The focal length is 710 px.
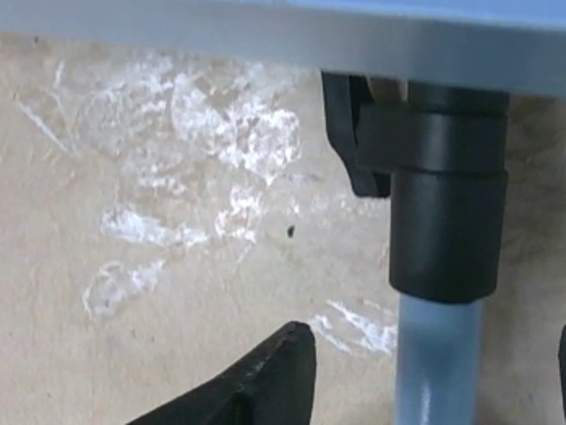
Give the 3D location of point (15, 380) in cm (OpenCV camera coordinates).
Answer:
(-8.4, 5.5, 24.8)

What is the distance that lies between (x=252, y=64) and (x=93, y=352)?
10.4cm

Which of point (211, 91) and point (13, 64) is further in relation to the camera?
point (13, 64)

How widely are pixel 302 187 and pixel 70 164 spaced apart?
0.237 feet

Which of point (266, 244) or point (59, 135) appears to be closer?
point (266, 244)

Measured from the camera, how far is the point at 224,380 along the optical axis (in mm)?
114

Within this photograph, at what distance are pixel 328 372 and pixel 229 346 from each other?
0.101 ft

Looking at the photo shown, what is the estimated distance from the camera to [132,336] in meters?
0.225

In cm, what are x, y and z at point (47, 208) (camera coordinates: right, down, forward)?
(-6.7, -0.1, 22.9)

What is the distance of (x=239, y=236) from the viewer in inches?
7.97

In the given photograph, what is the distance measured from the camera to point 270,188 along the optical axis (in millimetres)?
196

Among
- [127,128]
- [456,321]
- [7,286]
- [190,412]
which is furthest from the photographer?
[7,286]

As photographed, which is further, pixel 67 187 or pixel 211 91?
pixel 67 187

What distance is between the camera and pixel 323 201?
189 mm

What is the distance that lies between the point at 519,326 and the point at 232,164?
0.088 metres

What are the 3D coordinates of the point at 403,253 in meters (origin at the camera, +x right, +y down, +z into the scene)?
(0.025, 0.009, 0.147)

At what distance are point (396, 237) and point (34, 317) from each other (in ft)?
0.451

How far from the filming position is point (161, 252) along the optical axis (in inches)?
8.45

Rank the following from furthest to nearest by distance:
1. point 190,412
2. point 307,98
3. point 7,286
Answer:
point 7,286, point 307,98, point 190,412

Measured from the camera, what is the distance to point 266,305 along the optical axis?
0.203m

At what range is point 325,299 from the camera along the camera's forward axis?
194 mm

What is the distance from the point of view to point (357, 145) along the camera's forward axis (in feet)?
0.531

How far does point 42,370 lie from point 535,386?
15.6cm
